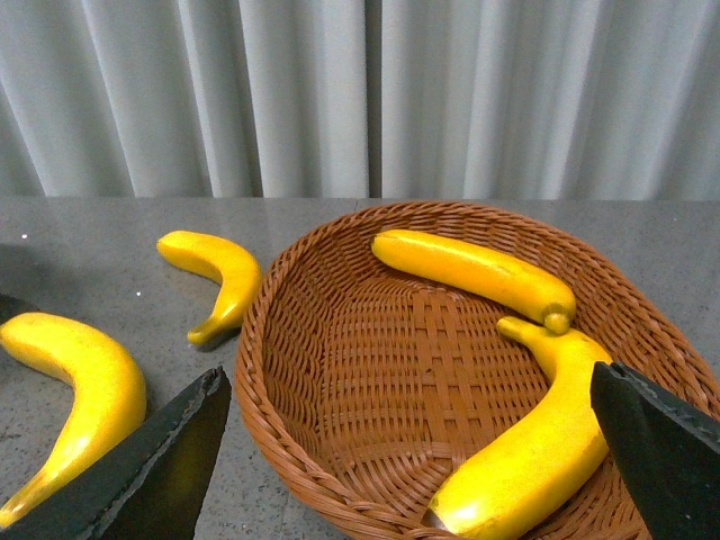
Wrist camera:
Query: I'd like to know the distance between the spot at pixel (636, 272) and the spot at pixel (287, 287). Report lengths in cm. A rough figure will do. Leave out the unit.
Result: 36
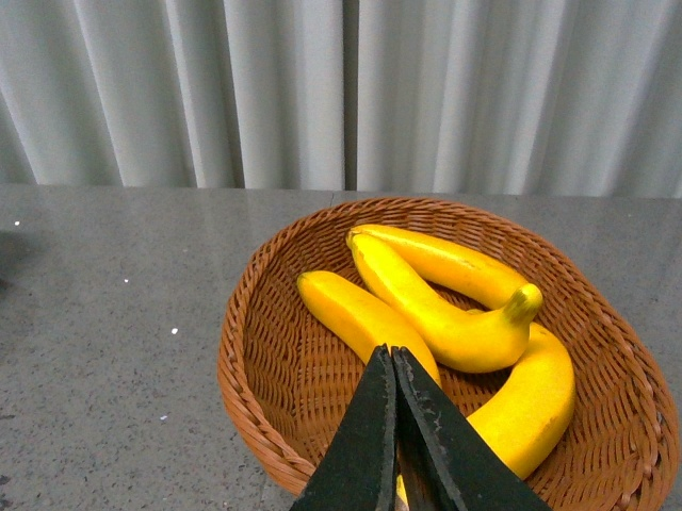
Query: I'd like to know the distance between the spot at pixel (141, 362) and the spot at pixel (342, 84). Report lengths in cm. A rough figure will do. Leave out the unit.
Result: 44
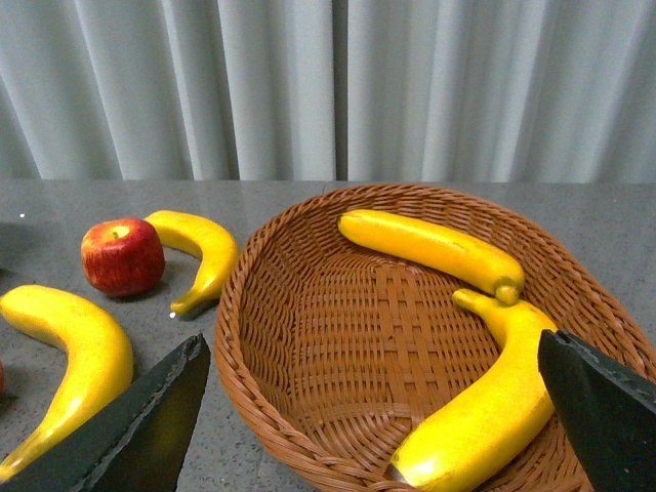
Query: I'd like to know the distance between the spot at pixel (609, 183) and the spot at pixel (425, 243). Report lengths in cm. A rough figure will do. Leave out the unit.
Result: 43
